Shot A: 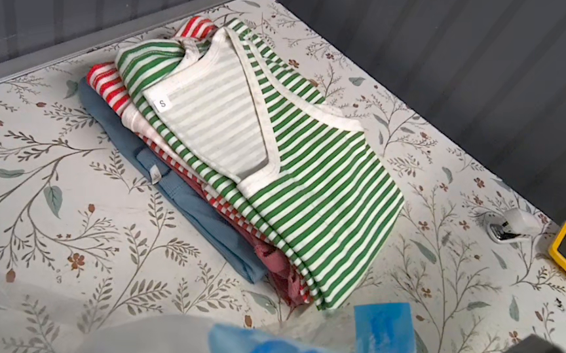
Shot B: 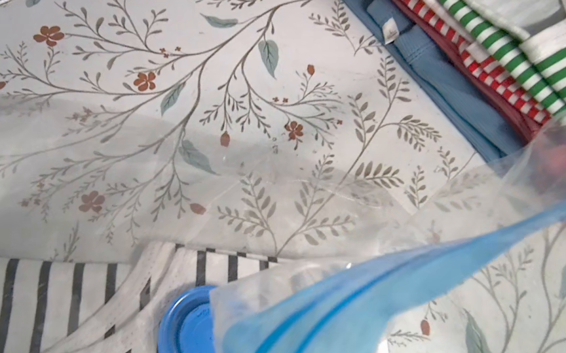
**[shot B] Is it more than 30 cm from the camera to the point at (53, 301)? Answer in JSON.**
{"result": false}

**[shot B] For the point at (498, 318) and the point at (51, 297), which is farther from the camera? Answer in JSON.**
{"result": "point at (498, 318)"}

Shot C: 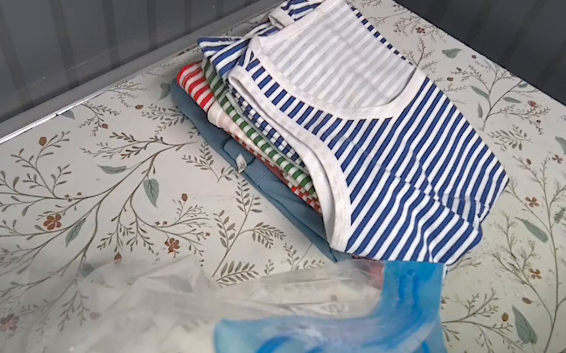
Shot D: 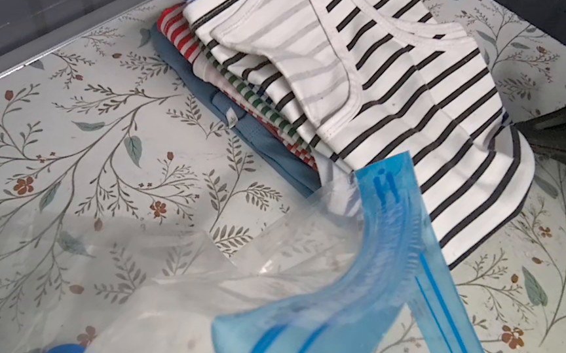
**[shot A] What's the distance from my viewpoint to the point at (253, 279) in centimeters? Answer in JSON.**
{"result_cm": 37.6}

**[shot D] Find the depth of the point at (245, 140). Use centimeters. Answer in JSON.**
{"result_cm": 39.8}

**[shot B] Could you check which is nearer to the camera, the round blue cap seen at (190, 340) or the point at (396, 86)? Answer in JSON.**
{"result": "round blue cap seen at (190, 340)"}

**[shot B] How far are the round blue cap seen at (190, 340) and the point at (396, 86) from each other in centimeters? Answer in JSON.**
{"result_cm": 22.0}

